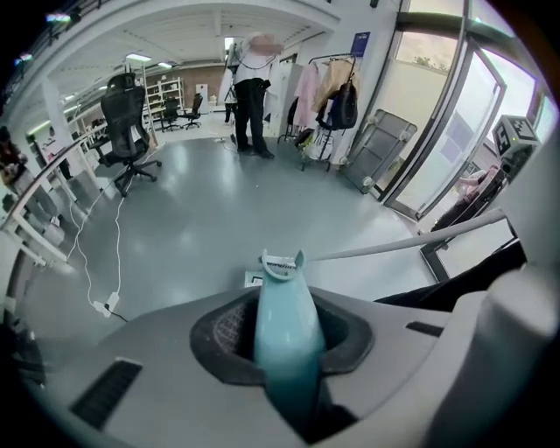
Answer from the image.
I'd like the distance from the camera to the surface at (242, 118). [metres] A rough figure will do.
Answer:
I'd estimate 1.59 metres.
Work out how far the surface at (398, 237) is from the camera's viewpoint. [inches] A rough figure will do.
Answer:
Maybe 50 inches.
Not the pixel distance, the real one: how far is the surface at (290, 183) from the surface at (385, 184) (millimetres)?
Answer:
I get 1444 millimetres.
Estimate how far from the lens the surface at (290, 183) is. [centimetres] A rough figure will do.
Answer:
147 centimetres.
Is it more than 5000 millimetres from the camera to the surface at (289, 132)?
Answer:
nope
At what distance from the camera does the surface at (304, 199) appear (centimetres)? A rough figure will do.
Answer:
About 134 centimetres.
